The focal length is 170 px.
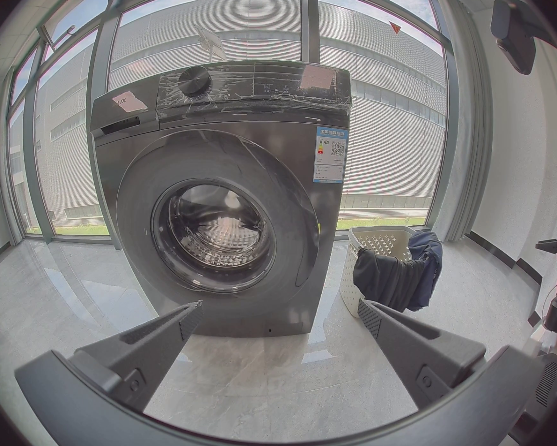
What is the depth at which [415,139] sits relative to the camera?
42.42 inches

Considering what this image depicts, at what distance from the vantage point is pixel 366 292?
51.1cm

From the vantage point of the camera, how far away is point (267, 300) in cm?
41.3

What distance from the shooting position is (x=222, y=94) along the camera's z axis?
0.770 ft

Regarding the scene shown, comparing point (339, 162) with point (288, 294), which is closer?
point (339, 162)

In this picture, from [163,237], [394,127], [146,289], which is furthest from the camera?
[394,127]

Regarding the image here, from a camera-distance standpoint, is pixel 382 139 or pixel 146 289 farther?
pixel 382 139

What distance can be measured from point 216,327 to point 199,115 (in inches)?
25.52

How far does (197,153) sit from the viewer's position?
0.845ft

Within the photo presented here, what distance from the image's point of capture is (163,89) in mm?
217

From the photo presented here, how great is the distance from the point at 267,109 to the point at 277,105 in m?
0.020

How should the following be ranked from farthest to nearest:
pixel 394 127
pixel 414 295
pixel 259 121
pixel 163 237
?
pixel 394 127 → pixel 414 295 → pixel 163 237 → pixel 259 121

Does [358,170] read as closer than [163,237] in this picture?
No

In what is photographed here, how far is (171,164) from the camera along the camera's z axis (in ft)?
0.865

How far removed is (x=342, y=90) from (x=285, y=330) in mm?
730

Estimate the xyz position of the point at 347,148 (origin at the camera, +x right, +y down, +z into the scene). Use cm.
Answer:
(13.9, -15.1, 30.4)

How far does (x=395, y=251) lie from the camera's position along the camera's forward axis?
77.8cm

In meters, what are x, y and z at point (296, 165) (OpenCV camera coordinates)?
(0.036, -0.110, 0.311)

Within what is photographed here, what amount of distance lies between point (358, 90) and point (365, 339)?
1452 mm

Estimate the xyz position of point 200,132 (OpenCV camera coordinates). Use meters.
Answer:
(-0.128, -0.148, 0.235)

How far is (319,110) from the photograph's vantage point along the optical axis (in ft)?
0.865

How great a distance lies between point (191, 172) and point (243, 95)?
167mm

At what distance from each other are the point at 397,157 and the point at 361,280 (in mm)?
1186
